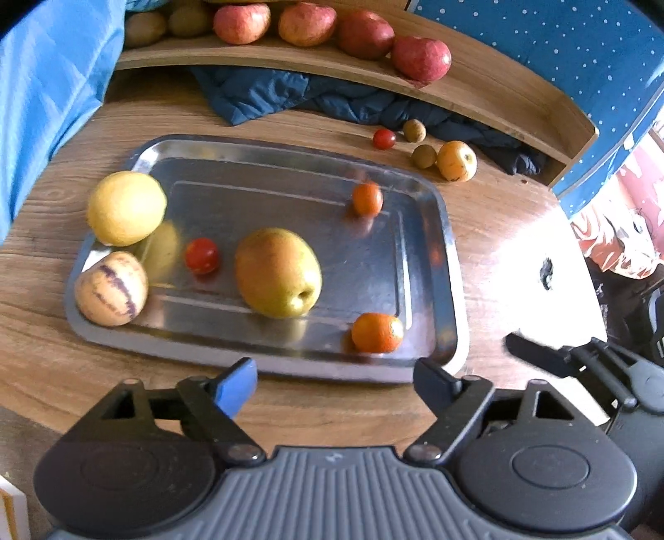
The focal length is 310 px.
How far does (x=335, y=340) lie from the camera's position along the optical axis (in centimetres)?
20.5

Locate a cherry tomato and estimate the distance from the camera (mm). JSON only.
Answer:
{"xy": [383, 138], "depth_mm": 298}

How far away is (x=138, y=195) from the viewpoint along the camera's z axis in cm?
17.2

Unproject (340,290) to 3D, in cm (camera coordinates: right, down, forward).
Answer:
(0.6, 0.3, 22.4)

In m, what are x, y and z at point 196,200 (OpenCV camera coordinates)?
(-0.114, -0.072, 0.231)

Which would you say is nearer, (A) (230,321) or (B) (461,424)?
(B) (461,424)

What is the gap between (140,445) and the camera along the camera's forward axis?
0.178 ft

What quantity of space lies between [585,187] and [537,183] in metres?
0.18

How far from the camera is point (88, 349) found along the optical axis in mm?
159

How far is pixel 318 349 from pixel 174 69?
41.8cm

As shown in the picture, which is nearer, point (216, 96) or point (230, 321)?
point (230, 321)

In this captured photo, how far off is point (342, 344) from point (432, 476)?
0.15 meters

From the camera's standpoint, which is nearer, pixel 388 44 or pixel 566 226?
pixel 388 44

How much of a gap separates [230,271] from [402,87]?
264mm

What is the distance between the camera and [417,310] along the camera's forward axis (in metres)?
0.23

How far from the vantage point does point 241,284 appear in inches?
6.97

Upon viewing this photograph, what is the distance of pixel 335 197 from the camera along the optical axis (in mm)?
262

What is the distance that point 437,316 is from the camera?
0.755 ft

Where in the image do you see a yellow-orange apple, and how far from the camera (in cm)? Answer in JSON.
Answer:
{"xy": [456, 161], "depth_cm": 28.2}
